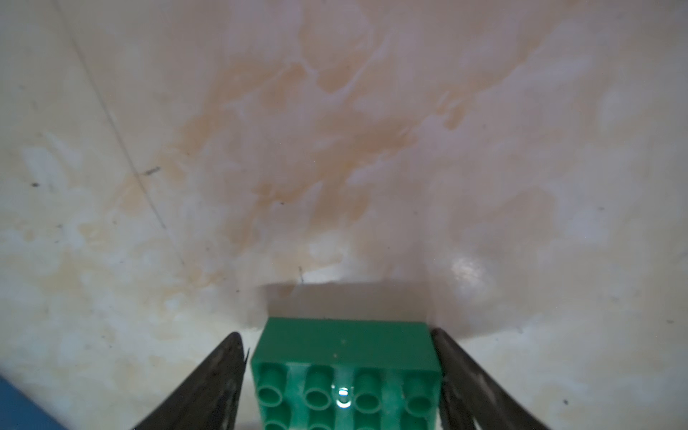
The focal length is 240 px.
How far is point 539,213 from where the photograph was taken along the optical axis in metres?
0.078

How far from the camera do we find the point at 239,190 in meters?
0.085

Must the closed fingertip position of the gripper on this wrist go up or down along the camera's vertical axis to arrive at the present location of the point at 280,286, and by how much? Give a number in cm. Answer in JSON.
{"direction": "up", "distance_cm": 2.1}

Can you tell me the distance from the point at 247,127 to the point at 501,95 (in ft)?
0.253

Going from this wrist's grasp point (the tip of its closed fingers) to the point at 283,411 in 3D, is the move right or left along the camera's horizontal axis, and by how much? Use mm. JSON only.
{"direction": "left", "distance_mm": 19}

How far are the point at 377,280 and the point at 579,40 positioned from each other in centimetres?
8.7

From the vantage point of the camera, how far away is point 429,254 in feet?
0.283

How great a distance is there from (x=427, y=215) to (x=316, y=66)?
0.056 m

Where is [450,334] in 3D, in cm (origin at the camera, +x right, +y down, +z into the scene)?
(4.6, 4.7, 9.6)

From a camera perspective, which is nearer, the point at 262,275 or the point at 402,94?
the point at 402,94

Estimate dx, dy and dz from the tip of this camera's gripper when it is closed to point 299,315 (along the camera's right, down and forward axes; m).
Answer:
(-0.016, -0.009, 0.005)

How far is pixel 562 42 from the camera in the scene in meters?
0.064

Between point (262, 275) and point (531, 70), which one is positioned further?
point (262, 275)

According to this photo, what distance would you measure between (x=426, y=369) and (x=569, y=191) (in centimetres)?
6.9

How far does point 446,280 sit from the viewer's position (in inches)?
3.50

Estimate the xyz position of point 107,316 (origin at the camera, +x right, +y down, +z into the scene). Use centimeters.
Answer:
(-10.4, 4.7, 11.0)

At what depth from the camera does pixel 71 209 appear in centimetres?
9.4

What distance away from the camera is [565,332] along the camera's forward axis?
91 mm

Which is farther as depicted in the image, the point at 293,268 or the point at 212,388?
the point at 293,268

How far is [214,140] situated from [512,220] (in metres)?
0.103

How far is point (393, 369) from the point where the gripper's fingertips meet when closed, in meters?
0.026

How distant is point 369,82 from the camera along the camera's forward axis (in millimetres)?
72

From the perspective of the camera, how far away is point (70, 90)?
0.080 meters

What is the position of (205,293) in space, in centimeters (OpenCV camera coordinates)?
(-5.5, 3.3, 10.1)

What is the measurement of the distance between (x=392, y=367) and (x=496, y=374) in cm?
5.6
